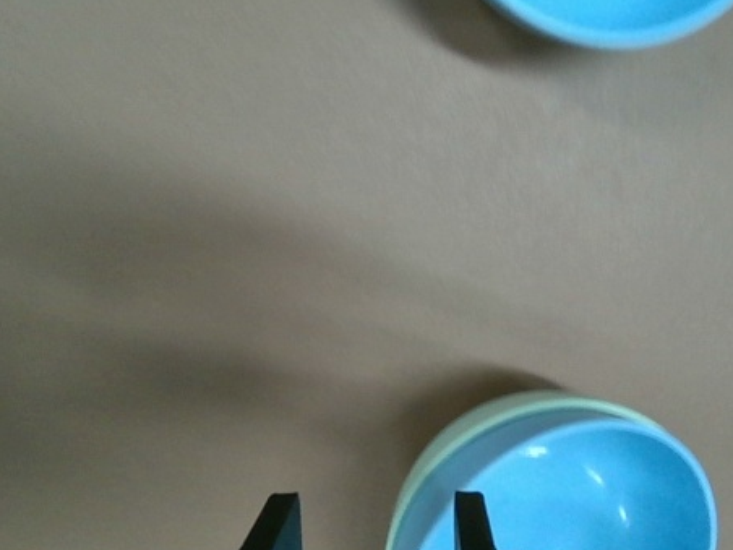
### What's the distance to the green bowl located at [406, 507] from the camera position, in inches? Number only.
9.3

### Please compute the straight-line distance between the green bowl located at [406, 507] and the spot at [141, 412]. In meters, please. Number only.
0.119

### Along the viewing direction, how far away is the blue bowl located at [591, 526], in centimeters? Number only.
27.4

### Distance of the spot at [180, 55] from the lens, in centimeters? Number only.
24.7

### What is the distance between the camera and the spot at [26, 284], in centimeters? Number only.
25.9

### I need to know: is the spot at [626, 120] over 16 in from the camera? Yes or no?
no

